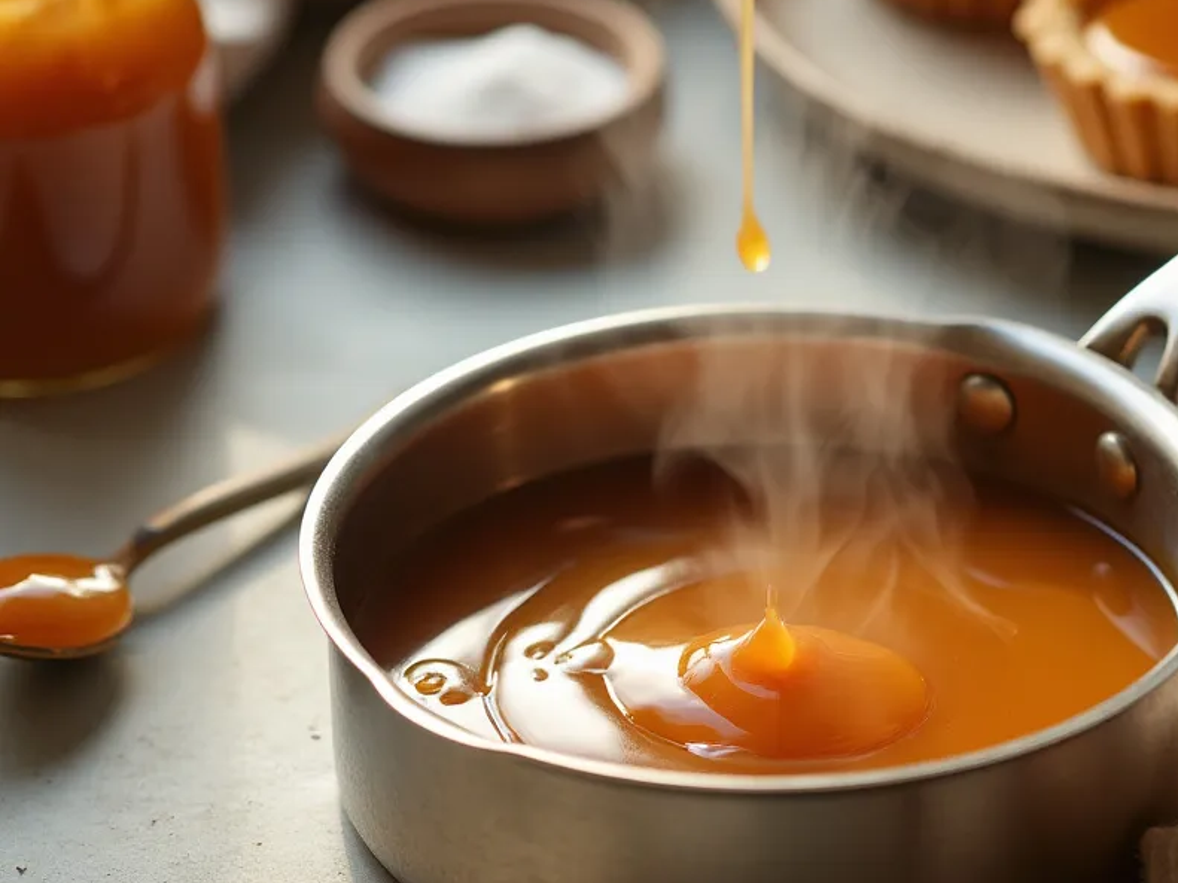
The picture puts the spot at pixel x=246, y=574 at a depth of 61 centimetres.
In terms of distance to the camera, between the spot at pixel x=352, y=678 and the small wooden bowl @ x=510, y=160 the larger belongs to the small wooden bowl @ x=510, y=160.
In camera coordinates, the spot at pixel x=600, y=527 has a depth of 58 centimetres.
From where the picture was taken, the spot at pixel x=67, y=244 is about 64 centimetres away.
